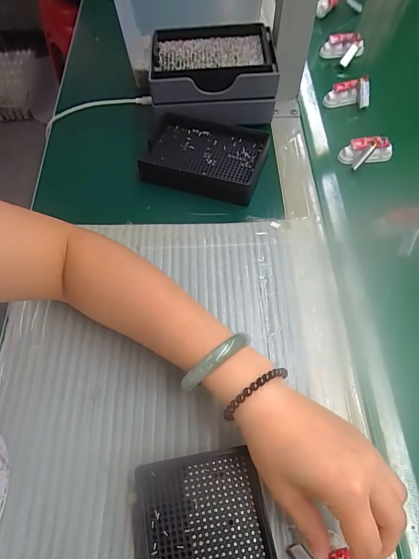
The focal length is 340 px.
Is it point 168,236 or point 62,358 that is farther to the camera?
point 168,236

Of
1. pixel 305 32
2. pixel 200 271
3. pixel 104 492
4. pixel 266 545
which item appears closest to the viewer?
pixel 266 545

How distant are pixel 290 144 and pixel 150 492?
42.9cm

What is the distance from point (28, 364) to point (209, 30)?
45.5cm

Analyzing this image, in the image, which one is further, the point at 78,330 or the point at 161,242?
the point at 161,242

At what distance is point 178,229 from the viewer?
396mm

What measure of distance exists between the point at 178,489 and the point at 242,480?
0.164 feet

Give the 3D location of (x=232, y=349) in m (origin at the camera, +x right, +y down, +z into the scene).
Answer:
(0.016, 0.052, 0.236)

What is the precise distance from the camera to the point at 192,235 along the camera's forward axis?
39.0cm

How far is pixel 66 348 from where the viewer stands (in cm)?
31.8

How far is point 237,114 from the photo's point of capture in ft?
1.514

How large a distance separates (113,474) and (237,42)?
1.681 feet

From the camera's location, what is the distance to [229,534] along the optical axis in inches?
8.62

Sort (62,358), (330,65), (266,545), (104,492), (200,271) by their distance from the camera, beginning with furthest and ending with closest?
(330,65) > (200,271) > (62,358) > (104,492) > (266,545)

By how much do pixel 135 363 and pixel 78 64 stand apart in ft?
4.527

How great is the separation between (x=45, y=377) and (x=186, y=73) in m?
0.376

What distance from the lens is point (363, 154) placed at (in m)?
0.438

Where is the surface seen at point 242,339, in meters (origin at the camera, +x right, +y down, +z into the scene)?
(0.024, 0.047, 0.245)

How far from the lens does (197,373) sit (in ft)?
0.777

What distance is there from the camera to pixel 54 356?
316 millimetres

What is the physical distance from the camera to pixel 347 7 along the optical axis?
2.172ft

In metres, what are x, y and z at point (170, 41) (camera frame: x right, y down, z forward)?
(-0.052, -0.294, 0.491)

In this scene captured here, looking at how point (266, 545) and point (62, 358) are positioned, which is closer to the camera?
point (266, 545)
